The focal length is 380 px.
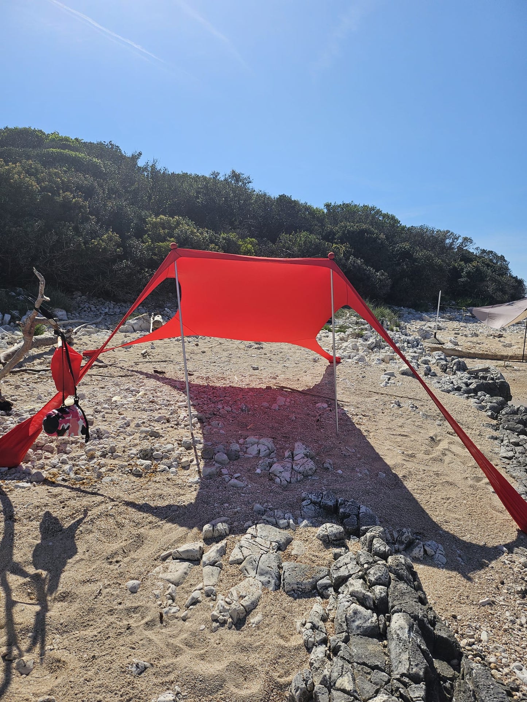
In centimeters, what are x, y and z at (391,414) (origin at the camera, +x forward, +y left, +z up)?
(520, -177, -87)

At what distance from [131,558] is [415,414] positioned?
409 cm

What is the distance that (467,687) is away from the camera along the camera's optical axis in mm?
1741

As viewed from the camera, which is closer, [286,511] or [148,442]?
[286,511]

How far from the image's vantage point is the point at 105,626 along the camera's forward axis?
80.0 inches

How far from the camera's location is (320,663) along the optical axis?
1826 millimetres

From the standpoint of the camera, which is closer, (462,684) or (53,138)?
(462,684)

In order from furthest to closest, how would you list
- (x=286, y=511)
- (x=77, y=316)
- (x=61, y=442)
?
(x=77, y=316) → (x=61, y=442) → (x=286, y=511)

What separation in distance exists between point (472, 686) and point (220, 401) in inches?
151

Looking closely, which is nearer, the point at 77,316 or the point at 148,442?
the point at 148,442

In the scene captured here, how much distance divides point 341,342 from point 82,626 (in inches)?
311

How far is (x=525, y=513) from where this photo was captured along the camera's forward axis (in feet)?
10.1

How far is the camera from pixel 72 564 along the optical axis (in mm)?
2430

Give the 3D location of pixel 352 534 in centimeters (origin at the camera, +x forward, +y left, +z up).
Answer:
(282, -67, -137)

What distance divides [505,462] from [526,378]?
4.88 m

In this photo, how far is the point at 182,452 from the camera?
379 cm

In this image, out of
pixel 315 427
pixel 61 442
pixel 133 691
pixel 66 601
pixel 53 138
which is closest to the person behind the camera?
pixel 133 691

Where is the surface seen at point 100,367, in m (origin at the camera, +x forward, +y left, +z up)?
(5.96, 2.58, -0.26)

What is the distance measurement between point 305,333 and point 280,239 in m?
11.5

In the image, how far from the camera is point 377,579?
219cm

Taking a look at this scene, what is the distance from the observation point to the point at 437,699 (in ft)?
5.48

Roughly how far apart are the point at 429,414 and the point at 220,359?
375 centimetres

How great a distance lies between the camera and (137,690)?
1.75m
